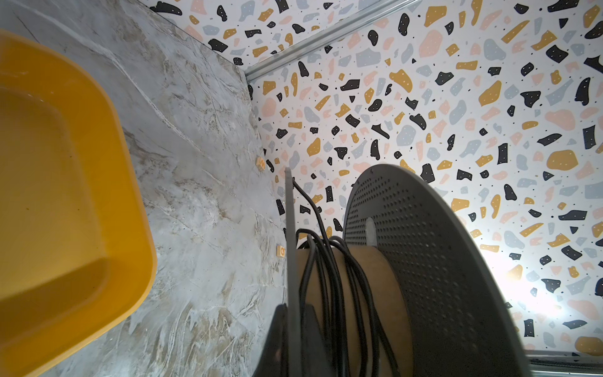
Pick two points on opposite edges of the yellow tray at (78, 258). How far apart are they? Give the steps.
Physical size ≈ 24.2 cm
Opposite edges: (78, 66), (78, 349)
Apparent size = 349 - 66 = 283 px
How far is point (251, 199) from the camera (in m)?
0.57
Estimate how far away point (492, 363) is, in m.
0.07
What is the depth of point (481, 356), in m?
0.07
